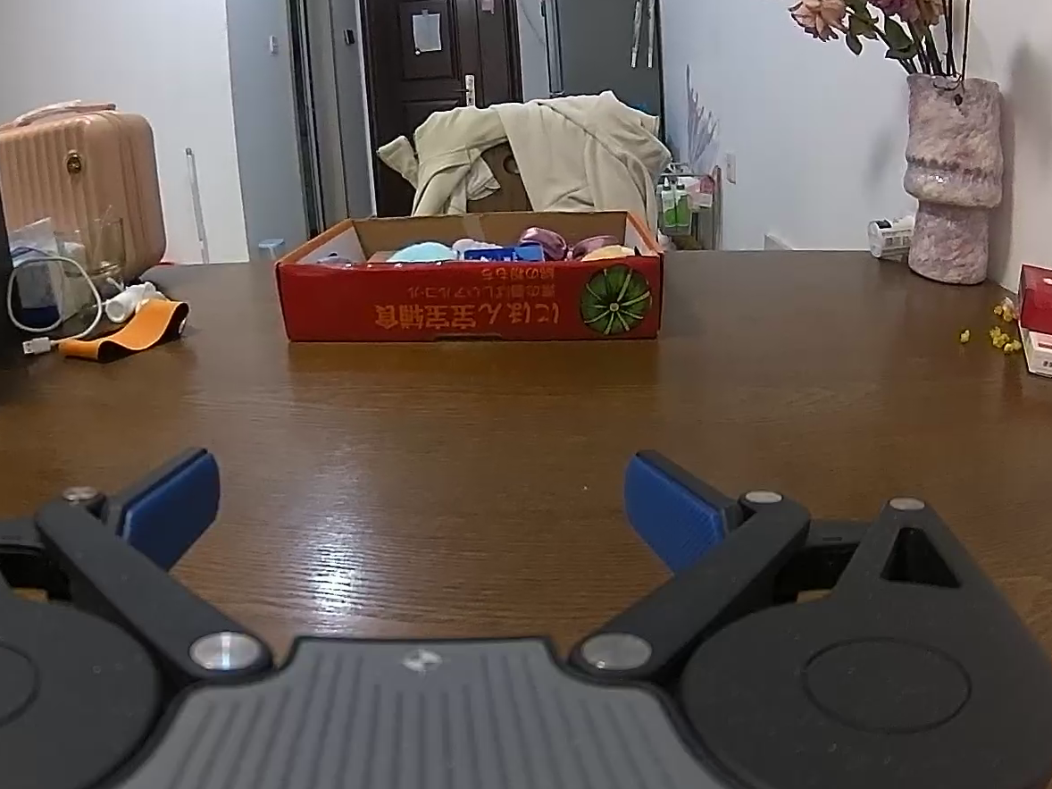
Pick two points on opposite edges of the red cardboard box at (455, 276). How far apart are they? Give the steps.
Physical size ≈ 32.1 cm
Opposite edges: (277, 277), (662, 275)
Apparent size = √((662 - 277)² + (277 - 275)²) = 385 px
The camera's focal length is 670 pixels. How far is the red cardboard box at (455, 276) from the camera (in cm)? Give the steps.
Distance from the camera = focal length · physical size / apparent size = 670 · 32.1 / 385 = 55.9 cm
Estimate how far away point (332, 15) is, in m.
4.292
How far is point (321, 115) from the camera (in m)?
4.285
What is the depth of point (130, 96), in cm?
292.7
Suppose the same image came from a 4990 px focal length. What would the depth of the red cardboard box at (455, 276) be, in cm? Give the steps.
Distance from the camera = focal length · physical size / apparent size = 4990 · 32.1 / 385 = 416.0 cm
